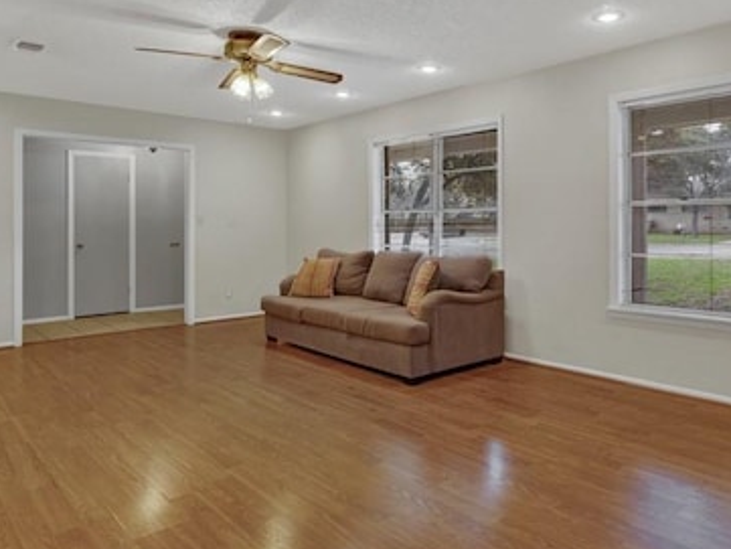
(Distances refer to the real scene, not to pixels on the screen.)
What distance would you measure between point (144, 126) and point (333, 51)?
3.54m

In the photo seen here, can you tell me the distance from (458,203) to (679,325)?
8.47 ft

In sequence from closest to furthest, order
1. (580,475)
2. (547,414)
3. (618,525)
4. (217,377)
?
(618,525)
(580,475)
(547,414)
(217,377)

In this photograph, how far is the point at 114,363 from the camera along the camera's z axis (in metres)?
5.61

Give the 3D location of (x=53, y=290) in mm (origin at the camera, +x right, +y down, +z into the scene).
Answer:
(-3883, 142, 8162)

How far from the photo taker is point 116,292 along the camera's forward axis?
8.62 meters

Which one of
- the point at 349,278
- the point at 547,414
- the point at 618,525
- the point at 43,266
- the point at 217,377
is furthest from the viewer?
the point at 43,266

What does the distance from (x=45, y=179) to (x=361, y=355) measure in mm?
5420

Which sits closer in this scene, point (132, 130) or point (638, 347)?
point (638, 347)

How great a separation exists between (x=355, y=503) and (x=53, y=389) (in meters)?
3.15

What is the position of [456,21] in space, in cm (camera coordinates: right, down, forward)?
(62, -171, 352)

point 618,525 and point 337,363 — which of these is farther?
point 337,363

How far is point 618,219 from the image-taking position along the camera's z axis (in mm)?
3964

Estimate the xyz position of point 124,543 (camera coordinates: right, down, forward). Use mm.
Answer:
(-876, 1013, 2451)

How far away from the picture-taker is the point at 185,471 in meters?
3.09

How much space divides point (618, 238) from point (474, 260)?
1301mm

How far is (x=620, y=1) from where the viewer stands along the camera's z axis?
2.99m

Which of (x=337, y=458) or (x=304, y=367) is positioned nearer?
(x=337, y=458)

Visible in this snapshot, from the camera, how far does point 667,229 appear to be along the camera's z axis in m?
3.80

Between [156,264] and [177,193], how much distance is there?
3.53 feet

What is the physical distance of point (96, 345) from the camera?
650cm

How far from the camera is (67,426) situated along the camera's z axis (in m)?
3.91

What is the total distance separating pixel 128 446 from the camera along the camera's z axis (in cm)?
349
